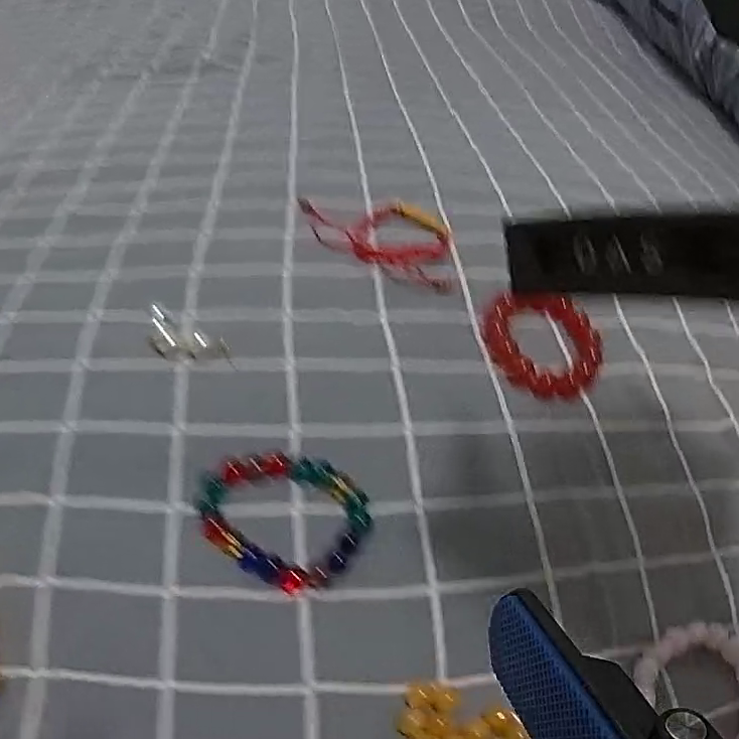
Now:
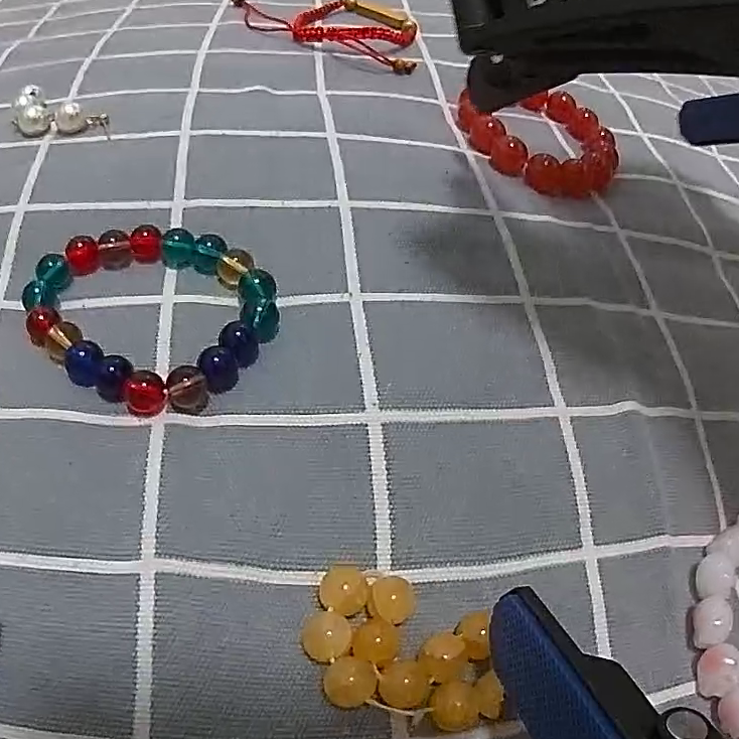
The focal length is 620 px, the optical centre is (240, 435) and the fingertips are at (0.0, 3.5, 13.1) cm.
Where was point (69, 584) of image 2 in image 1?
[260, 703]
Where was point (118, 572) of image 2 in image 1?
[292, 693]
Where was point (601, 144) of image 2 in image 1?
[591, 345]
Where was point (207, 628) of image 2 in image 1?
[345, 723]
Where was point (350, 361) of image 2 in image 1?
[418, 551]
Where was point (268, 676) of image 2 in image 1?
out of view
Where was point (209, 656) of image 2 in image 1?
[348, 738]
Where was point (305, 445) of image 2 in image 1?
[394, 608]
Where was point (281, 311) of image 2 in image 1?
[374, 520]
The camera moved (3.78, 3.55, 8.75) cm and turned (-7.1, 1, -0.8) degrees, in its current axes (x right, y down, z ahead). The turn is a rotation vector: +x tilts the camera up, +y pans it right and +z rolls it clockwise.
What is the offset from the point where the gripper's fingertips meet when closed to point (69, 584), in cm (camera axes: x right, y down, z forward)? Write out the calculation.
Match in image 1: (260, 703)
Lens distortion: noticeable, but triangulation still works here
With the camera's turn undone = (260, 703) rotated by (7.1, -1, 0.8) degrees = (245, 616)
Disparity in x = 245 − 69 = 176 px
Pixels from centre = 245 − 240 = 5 px
Depth = (focal length × move right − pixels from centre × move ahead) ÷ disparity = (620 × 3.78 − 5 × 8.75) ÷ 176 = (2343.6 − 43.75) ÷ 176 = 2299.85 ÷ 176 = 13.1 cm
Right of the camera ≈ -3.8 cm
Down from the camera ≈ 3.3 cm
From the fingertips = (right, down, depth) − fingertips = (-3.8, 3.3, 13.1) − (0.0, 3.5, 13.1) = (-3.8, -0.2, 0.0) cm
Between the fingers? maybe
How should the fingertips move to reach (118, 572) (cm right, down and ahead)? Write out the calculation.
Match in image 1: (292, 693)
Lens distortion: noticeable, but triangulation still works here
With the camera's turn undone = (292, 693) rotated by (7.1, -1, 0.8) degrees = (276, 607)
Disparity in x = 276 − 118 = 158 px
Pixels from centre = 276 − 240 = 36 px
Depth = (focal length × move right − pixels from centre × move ahead) ÷ disparity = (620 × 3.78 − 36 × 8.75) ÷ 158 = (2343.6 − 315) ÷ 158 = 2028.6 ÷ 158 = 12.8 cm
Right of the camera = (x − centre x) × depth ÷ focal length = (118 − 240) × 12.8 ÷ 620 = -2.5 cm
Down from the camera = (y − centre y) × depth ÷ focal length = (572 − 435) × 12.8 ÷ 620 = 2.8 cm
From the fingertips = (right, down, depth) − fingertips = (-2.5, 2.8, 12.8) − (0.0, 3.5, 13.1) = (-2.5, -0.7, -0.3) cm
Between the fingers? maybe
